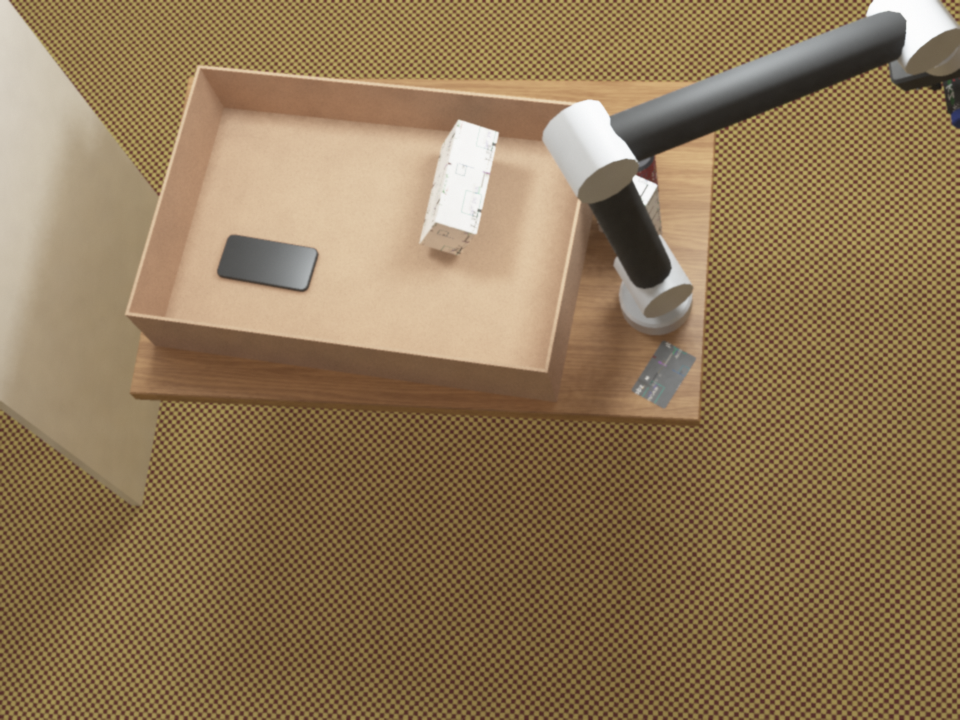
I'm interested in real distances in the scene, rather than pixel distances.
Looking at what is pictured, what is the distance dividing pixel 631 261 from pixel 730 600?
899 mm

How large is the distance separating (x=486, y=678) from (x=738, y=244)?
0.913 m

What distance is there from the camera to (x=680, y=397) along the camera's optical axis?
2.124 meters

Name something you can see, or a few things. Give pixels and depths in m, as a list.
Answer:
- box [459, 188]: 2.172 m

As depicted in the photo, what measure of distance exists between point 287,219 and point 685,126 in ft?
2.587

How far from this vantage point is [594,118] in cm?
169.1

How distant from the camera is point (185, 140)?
2.274 m

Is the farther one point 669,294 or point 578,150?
point 669,294

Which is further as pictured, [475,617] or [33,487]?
[33,487]

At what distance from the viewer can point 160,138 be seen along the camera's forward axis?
314.6 cm

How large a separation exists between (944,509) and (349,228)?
1.134 metres

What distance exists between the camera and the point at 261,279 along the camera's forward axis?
7.460 feet

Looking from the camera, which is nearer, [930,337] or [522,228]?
[522,228]

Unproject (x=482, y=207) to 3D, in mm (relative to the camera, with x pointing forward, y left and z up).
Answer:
(2269, -4, 222)

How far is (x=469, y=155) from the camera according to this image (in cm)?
219.0

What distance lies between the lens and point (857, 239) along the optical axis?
2.839 m

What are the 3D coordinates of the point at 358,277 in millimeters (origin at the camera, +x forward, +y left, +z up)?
(2260, 176, 120)

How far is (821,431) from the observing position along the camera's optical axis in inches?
107.22
